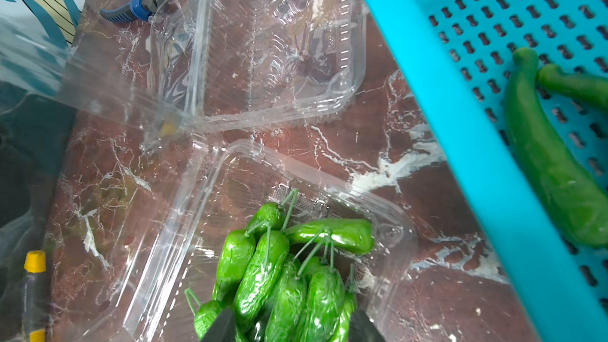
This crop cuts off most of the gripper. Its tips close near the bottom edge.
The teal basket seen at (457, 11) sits 21.1 centimetres from the gripper's fingertips.
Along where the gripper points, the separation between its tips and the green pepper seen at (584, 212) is 3.5 centimetres.
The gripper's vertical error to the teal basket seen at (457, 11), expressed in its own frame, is 10.7 centimetres up.
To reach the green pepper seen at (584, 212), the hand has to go right.
